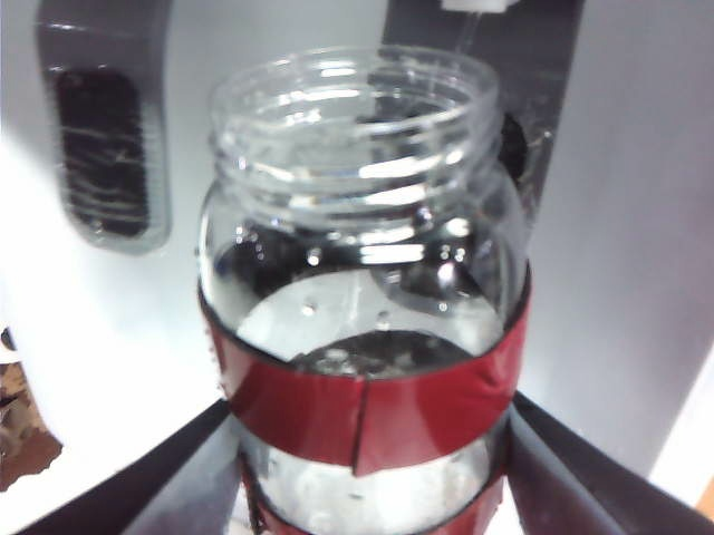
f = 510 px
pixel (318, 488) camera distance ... 8.4 cm
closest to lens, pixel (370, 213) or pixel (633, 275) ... Pixel (370, 213)
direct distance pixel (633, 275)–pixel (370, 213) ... 8.3 cm
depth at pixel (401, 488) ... 8.4 cm
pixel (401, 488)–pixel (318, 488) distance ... 1.4 cm
